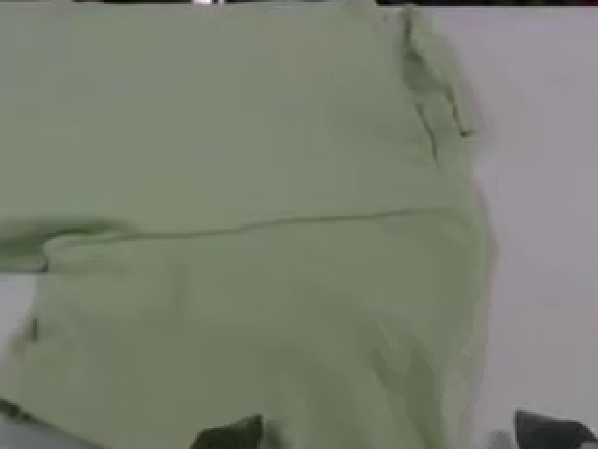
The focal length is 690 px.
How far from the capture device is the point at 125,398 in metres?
0.236

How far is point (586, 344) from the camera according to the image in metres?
0.261

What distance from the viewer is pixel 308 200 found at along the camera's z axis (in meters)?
0.349

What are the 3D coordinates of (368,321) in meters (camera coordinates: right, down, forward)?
(0.028, 0.038, 0.270)

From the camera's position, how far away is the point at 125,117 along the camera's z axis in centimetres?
43.5

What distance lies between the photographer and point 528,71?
49.6 centimetres

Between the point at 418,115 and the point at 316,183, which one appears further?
the point at 418,115

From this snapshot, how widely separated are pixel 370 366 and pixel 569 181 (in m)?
0.186

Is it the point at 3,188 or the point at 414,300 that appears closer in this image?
the point at 414,300

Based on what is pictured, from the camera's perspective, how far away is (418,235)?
12.67 inches

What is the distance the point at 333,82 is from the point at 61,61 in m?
0.190

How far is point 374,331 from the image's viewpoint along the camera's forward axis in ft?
0.869

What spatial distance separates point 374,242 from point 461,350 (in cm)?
7.8

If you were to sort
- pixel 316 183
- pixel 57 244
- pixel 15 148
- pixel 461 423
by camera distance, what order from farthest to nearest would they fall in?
pixel 15 148 → pixel 316 183 → pixel 57 244 → pixel 461 423

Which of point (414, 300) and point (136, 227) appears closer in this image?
point (414, 300)

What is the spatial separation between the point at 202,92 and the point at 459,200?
0.653 feet

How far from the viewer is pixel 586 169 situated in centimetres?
37.7

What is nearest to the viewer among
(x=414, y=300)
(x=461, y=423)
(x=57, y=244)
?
(x=461, y=423)

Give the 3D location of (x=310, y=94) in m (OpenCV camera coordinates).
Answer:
(0.009, -0.084, 0.460)

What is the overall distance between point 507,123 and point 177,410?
28.8 centimetres

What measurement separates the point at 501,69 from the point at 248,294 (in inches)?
12.04

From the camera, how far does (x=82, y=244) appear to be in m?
0.312

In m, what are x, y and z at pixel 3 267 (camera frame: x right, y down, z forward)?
(-0.125, 0.019, 0.309)
